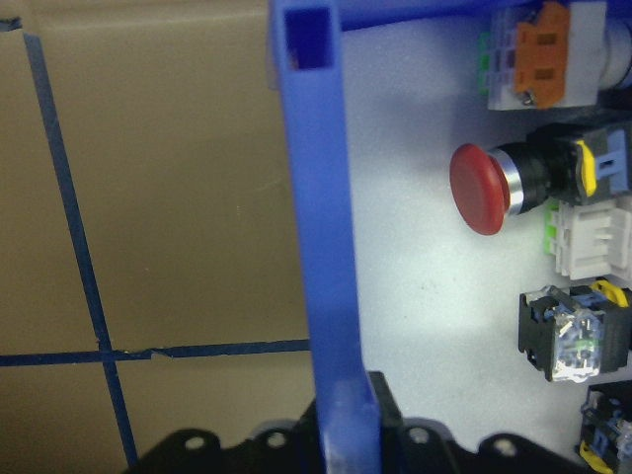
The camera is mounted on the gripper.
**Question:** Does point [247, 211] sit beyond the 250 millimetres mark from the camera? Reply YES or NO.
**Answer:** YES

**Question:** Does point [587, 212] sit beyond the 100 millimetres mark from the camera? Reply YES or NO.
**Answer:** YES

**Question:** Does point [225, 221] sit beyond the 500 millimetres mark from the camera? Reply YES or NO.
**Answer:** NO

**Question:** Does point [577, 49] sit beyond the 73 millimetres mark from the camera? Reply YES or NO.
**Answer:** YES

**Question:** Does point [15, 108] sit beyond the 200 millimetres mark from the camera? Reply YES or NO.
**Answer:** YES

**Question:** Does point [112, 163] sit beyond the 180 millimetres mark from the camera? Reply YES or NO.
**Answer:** YES

